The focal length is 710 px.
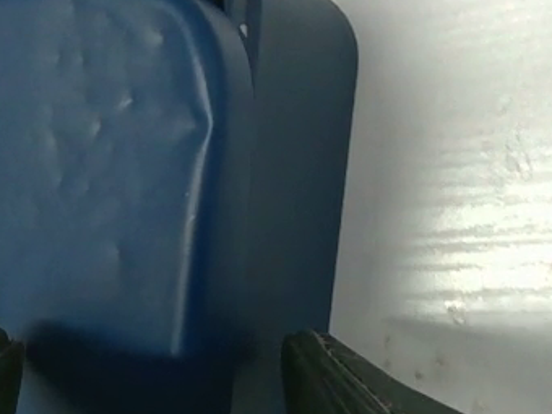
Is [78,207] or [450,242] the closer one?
[78,207]

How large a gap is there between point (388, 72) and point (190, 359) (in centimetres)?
9.1

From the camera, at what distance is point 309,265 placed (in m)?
0.166

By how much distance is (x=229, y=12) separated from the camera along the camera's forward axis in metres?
0.138

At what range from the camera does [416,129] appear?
0.177 meters

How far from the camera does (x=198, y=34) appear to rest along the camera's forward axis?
12.8cm

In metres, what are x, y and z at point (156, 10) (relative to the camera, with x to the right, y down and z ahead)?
(-0.022, -0.036, 0.131)

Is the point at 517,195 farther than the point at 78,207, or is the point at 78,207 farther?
the point at 517,195

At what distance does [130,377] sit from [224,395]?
0.060 ft

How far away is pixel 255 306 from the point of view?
14.1 cm

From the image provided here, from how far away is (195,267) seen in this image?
0.126 meters

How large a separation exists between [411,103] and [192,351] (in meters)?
0.086

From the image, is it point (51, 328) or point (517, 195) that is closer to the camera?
point (51, 328)

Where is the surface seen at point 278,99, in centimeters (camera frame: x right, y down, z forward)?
(0.0, -2.1, 14.6)

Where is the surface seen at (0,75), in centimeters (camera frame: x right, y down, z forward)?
(-6.0, -2.9, 14.8)

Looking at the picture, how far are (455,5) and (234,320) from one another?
0.306ft

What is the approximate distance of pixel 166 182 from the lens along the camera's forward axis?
0.421 ft

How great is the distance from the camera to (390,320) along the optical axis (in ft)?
0.576

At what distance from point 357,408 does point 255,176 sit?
0.054m

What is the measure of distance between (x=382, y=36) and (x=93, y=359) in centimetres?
10.6

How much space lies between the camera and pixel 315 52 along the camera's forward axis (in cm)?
16.2
